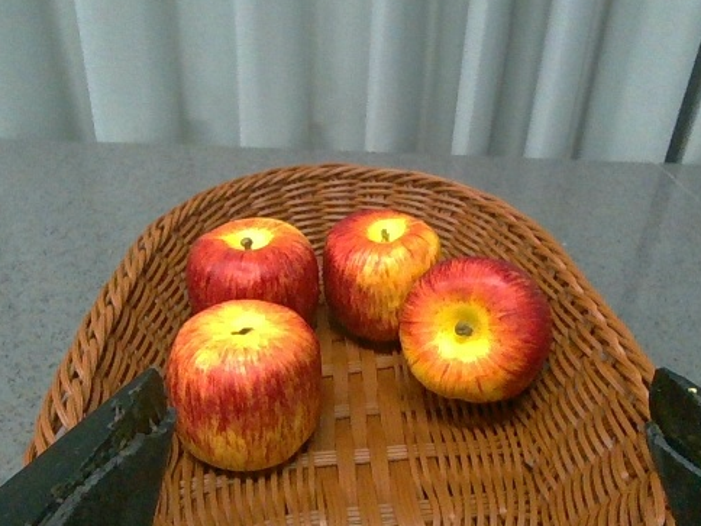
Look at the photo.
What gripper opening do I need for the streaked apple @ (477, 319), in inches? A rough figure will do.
3 inches
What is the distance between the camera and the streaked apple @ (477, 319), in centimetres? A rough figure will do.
26 centimetres
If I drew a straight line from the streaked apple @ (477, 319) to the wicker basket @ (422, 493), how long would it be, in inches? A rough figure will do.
3 inches
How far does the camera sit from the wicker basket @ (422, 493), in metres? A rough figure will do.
0.25 metres
